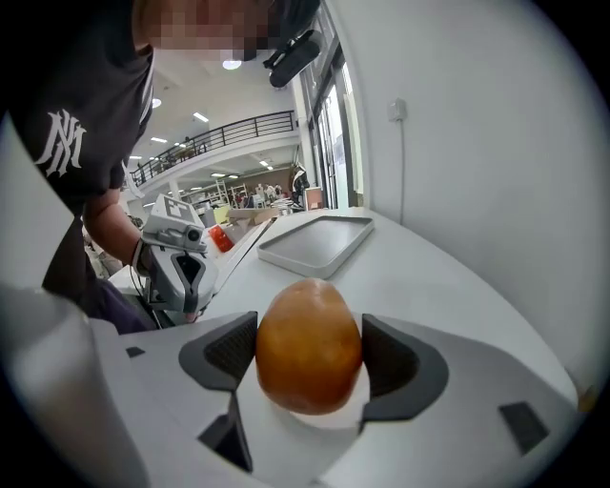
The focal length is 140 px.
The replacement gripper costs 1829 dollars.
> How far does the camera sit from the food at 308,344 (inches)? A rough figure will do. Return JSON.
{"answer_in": 3}
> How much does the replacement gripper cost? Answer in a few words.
1829 dollars
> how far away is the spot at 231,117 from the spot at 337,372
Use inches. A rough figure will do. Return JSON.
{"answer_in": 253}
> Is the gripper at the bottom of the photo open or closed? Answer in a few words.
Partly open, around an object
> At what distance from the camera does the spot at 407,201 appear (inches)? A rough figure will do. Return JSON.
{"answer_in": 22}
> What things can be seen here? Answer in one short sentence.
A rounded orange-brown object between gripper jaws, a tray on a white table, a person holding a device, and a railing in the background.
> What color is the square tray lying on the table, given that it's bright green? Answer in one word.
Gray
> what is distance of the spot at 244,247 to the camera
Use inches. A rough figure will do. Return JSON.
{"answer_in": 19}
